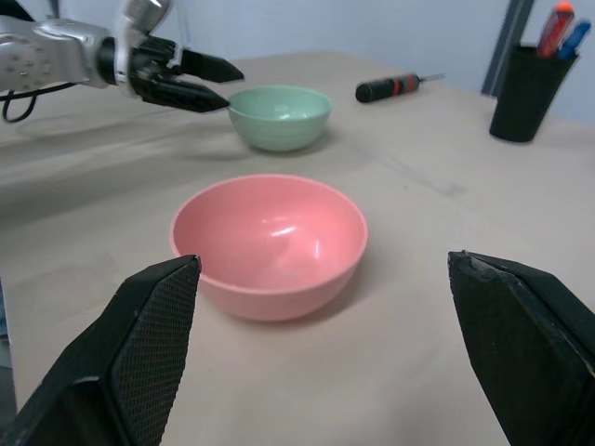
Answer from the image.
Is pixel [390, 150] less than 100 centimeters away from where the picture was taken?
Yes.
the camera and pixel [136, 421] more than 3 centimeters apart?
Yes.
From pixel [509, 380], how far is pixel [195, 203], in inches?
Just about 9.1 inches.
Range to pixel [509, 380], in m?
Roughly 0.072 meters from the viewpoint.
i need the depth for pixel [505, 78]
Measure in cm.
Estimated at 48.9 centimeters.
